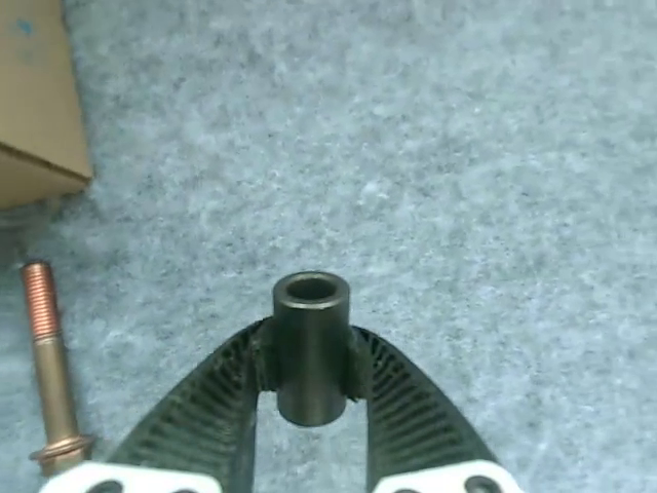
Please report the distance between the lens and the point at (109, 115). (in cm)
17.7cm
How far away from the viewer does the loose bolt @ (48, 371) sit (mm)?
164mm
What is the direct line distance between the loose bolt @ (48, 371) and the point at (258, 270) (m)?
0.081m
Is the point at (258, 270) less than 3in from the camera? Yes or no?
no
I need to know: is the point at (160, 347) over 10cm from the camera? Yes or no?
yes
